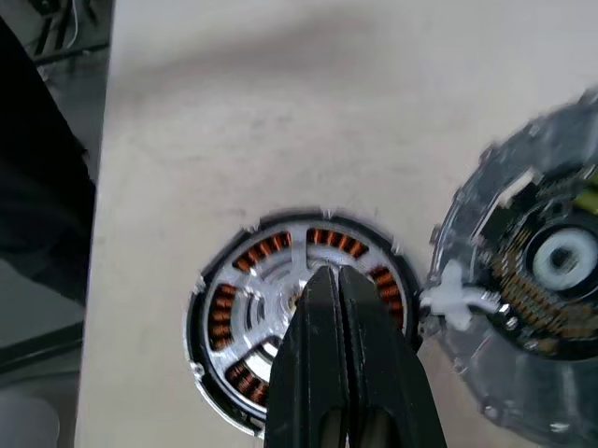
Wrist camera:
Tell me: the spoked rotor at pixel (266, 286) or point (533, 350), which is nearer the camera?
point (533, 350)
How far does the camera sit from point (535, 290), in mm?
103
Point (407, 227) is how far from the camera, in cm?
18.1
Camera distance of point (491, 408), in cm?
9.7
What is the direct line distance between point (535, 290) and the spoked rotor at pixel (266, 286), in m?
0.083
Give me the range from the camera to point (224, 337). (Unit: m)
0.124
